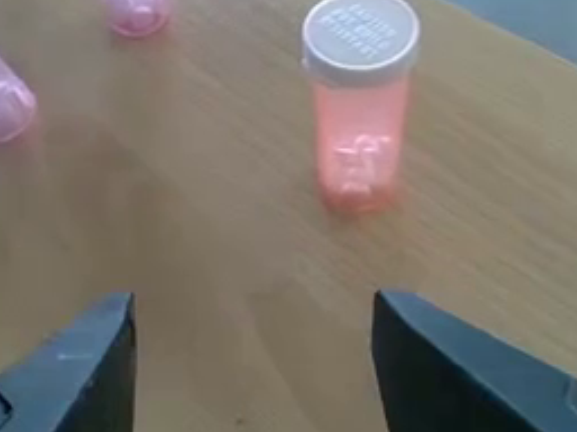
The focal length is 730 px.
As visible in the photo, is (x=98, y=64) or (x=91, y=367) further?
(x=98, y=64)

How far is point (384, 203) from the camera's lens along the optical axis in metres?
0.215

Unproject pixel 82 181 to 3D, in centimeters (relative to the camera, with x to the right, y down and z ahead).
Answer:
(-6.6, -1.1, 22.8)

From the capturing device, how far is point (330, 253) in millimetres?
209

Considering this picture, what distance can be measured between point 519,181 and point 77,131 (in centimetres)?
13.9

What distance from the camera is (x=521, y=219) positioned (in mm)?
212

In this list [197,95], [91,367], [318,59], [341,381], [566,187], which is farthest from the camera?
[197,95]

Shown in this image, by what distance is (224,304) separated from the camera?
20.3 cm

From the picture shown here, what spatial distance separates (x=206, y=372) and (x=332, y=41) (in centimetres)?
9.0

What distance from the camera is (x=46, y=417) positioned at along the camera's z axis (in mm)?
65

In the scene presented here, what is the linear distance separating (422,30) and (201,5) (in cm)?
8.0

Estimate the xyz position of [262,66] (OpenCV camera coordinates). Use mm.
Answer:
(-10, -51, 249)

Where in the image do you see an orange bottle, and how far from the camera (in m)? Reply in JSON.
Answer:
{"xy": [359, 97], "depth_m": 0.174}

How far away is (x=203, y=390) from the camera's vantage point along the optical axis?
0.624ft

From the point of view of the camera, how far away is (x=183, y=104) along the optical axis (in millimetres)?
242

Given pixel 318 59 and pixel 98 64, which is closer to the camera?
pixel 318 59

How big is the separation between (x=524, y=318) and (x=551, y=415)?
12.9cm

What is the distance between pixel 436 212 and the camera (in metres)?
0.214
